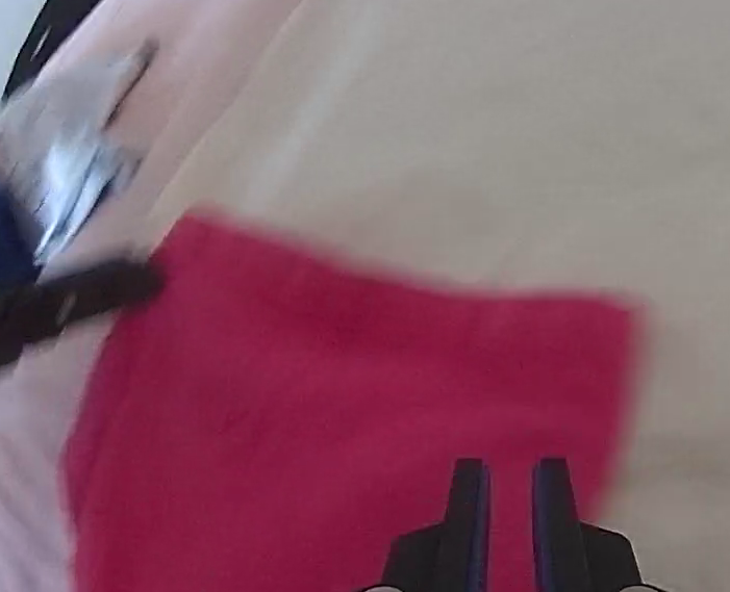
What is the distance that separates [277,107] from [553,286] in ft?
0.707

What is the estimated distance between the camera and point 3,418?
1.205ft

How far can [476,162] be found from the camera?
0.760 ft

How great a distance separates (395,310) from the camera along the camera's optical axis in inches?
7.32

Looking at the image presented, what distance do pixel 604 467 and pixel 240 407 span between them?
10.4 centimetres

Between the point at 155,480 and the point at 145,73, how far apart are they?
0.463 m

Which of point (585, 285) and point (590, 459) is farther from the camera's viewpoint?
point (585, 285)

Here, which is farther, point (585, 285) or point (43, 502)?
point (43, 502)

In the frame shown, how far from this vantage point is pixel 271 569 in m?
0.157

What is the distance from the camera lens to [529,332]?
0.163m

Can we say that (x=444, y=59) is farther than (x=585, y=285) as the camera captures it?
Yes

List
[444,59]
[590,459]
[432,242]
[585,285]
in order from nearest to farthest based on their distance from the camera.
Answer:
[590,459]
[585,285]
[432,242]
[444,59]

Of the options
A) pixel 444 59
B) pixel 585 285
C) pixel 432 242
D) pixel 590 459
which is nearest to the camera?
pixel 590 459

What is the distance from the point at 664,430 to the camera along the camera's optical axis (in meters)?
0.145

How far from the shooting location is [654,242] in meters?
0.173

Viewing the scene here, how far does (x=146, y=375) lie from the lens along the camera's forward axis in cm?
20.5

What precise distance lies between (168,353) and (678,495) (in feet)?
0.527

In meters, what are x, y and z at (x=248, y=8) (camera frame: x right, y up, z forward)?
(-0.104, 0.230, 0.483)

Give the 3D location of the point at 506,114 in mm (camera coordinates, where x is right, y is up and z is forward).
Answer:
(53, 70, 237)

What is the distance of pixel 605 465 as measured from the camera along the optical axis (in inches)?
5.53

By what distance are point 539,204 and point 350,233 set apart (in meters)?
0.077

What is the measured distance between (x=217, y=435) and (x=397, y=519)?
0.065m

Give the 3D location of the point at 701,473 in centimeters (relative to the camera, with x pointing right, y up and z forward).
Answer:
(7.8, -4.3, 13.4)
